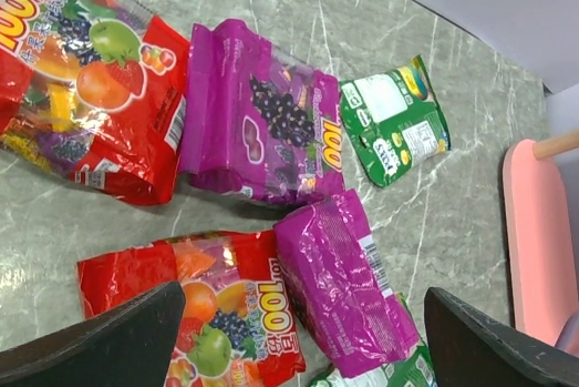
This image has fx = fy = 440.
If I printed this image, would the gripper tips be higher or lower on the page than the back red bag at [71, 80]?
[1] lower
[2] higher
1

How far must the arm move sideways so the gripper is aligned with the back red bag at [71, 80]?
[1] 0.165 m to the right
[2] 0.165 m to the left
2

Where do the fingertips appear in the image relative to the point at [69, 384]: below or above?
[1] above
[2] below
1

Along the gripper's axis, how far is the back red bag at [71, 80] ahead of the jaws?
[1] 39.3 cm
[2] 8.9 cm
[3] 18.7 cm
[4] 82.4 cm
3

